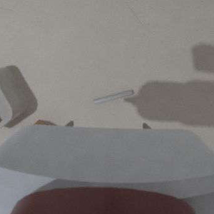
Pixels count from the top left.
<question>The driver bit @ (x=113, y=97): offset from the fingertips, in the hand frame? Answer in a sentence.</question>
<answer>Travel 0 inches to the right, 0 inches up and 4 inches forward.</answer>
